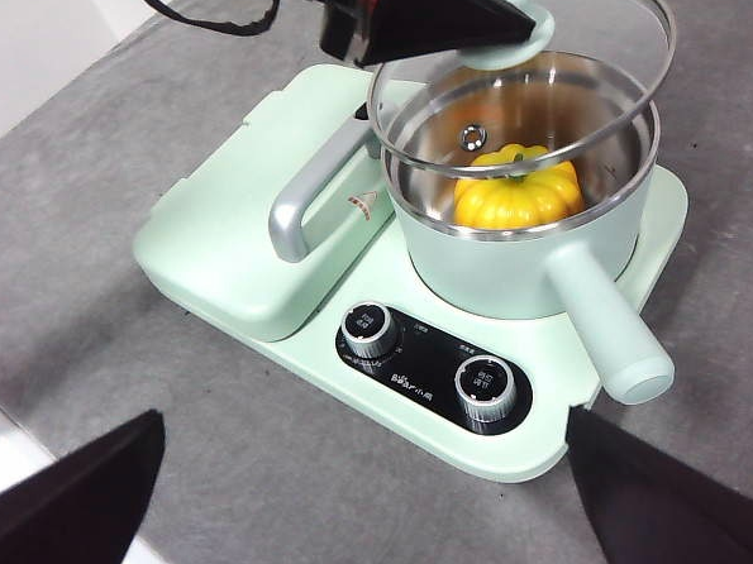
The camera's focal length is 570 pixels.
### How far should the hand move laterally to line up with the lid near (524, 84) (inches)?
4.1 in right

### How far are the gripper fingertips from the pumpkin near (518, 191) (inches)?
roughly 10.4 in

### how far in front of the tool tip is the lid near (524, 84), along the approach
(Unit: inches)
roughly 11.3 in

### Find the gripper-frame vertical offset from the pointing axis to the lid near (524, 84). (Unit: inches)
2.5 in up

